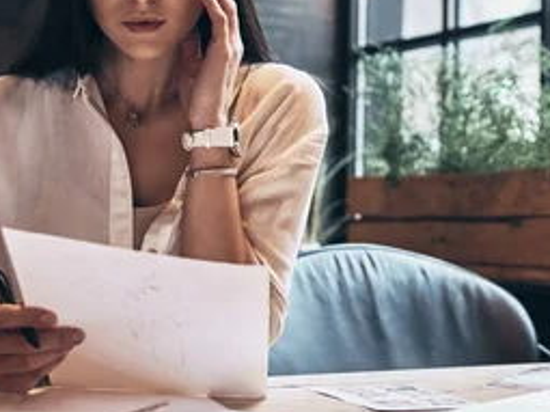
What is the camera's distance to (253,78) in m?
1.83

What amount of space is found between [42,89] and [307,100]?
402 millimetres

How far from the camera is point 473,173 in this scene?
3110 millimetres

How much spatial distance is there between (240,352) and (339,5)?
363cm

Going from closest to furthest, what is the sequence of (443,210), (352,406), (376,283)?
(352,406) → (376,283) → (443,210)

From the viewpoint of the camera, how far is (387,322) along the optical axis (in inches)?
85.4

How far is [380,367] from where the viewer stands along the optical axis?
2131mm

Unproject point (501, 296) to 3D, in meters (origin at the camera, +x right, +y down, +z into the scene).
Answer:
(0.43, 0.17, 2.22)

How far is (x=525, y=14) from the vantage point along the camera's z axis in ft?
12.1

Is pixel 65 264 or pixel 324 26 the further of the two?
pixel 324 26

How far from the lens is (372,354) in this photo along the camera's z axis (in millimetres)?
2137

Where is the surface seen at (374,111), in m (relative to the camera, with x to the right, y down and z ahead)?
(0.36, -0.35, 4.30)

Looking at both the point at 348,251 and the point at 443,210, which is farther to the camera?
the point at 443,210

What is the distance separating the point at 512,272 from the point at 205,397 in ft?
5.83

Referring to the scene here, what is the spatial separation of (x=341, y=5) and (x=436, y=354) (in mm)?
2826

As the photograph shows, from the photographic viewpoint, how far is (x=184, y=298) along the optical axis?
3.90ft

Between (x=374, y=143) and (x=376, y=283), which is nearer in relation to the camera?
(x=376, y=283)

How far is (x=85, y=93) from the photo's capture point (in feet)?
5.93

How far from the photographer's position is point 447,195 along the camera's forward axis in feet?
10.5

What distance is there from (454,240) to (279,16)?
1778mm

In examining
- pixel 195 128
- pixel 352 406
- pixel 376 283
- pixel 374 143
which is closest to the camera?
pixel 352 406

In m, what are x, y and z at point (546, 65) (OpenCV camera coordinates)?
(0.78, -0.40, 3.34)

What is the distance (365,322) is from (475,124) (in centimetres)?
123
